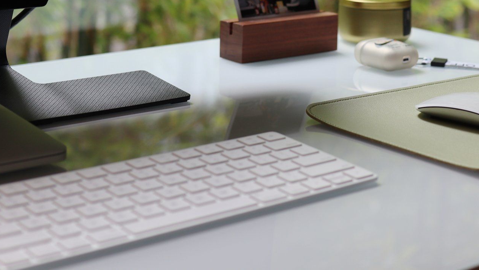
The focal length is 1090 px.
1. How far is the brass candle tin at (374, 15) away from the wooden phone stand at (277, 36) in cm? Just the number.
12
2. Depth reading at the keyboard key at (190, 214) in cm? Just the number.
70
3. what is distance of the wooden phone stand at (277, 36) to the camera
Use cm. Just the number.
108
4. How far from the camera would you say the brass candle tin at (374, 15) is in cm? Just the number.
113
